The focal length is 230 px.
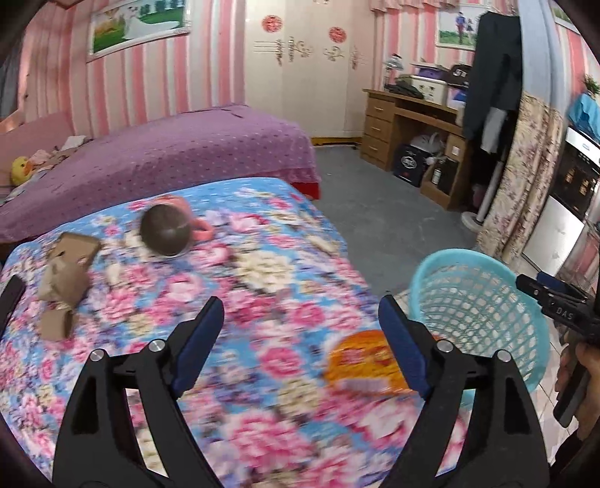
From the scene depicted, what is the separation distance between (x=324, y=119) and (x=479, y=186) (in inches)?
70.64

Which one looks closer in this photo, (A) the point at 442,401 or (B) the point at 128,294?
(A) the point at 442,401

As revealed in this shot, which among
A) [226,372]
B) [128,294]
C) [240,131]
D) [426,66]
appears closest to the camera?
[226,372]

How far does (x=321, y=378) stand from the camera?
0.17 m

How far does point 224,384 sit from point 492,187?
1.72 m

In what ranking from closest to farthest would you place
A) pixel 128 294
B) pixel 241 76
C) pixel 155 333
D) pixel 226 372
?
pixel 226 372, pixel 155 333, pixel 128 294, pixel 241 76

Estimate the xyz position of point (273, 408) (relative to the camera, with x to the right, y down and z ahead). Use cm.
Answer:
(-2.0, 13.4, 14.6)

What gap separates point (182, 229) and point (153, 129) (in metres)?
1.55

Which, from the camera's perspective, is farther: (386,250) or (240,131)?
(386,250)

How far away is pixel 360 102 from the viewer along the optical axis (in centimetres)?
241.5

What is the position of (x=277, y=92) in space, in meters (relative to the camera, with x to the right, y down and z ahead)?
(-0.224, -1.481, 2.009)

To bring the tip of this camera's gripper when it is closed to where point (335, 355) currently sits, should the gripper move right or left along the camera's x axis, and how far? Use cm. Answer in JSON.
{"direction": "right", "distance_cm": 3.0}

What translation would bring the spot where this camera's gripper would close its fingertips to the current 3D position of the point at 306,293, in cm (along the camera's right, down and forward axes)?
(0.7, 2.3, 11.0)

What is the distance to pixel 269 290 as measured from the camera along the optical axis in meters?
0.24

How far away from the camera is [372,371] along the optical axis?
0.16 meters

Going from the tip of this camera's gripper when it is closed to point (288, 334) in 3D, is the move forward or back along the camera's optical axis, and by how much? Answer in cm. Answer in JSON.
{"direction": "forward", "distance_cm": 7.2}

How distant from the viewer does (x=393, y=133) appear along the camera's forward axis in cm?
178.0

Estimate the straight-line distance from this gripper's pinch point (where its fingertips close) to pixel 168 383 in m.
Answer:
0.09

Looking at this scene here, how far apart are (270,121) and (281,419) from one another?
1.19 metres

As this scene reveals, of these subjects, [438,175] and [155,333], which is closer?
[155,333]

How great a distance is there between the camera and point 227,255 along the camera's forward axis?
0.910ft

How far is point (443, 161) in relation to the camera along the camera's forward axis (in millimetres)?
1438

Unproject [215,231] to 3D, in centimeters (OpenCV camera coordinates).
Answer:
(-12.1, -1.1, 31.9)

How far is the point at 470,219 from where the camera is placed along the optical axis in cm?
132.4

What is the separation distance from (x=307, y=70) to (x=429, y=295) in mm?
2485

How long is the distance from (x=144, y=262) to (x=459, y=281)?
1.583 feet

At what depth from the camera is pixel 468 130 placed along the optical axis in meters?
1.03
